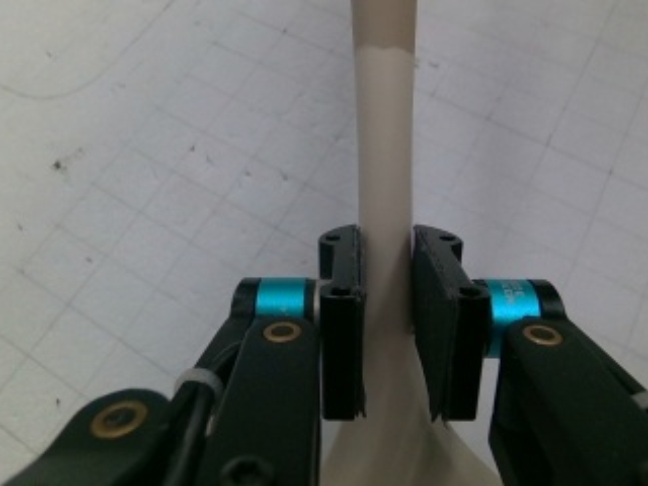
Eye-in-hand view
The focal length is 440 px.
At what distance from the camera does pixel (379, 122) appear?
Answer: Roughly 3.6 in from the viewpoint.
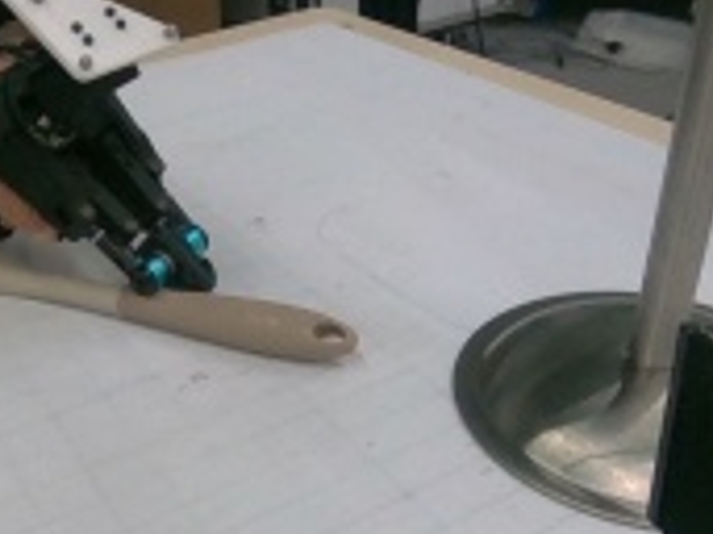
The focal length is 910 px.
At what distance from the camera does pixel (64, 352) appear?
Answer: Roughly 16.0 in from the viewpoint.
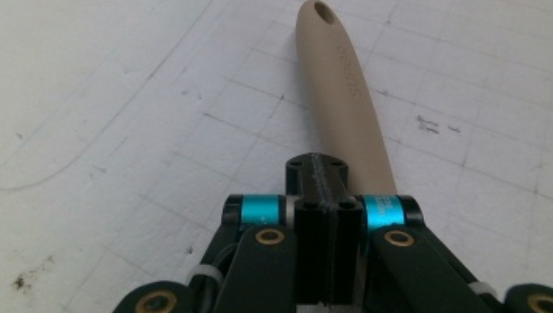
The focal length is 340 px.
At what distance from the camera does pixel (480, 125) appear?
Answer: Roughly 5.0 in from the viewpoint.
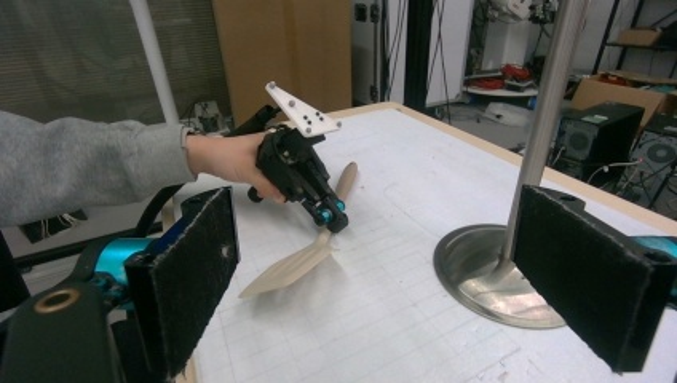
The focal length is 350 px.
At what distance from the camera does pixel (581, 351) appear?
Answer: Roughly 10.5 in from the viewpoint.
